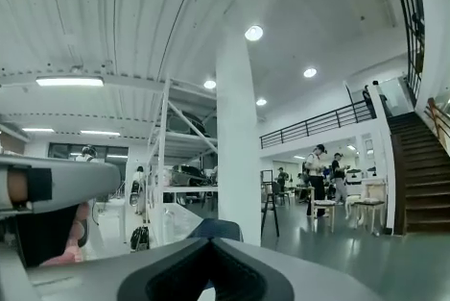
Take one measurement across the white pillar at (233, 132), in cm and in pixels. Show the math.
Actual size ~ 31.2 cm
Endpoints: (218, 133), (256, 132)
Size in pixels = sqrt((256 - 218)**2 + (133 - 132)**2) = 38 px
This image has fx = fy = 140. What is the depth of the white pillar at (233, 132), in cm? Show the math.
Distance from the camera = focal length * actual size / size in pixels = 140 * 31.2 / 38 = 114.9 cm
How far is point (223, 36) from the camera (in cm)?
126.0
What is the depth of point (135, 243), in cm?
186.4
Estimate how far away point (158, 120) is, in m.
1.792
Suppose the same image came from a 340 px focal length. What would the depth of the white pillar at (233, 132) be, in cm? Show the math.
Distance from the camera = focal length * actual size / size in pixels = 340 * 31.2 / 38 = 279.2 cm
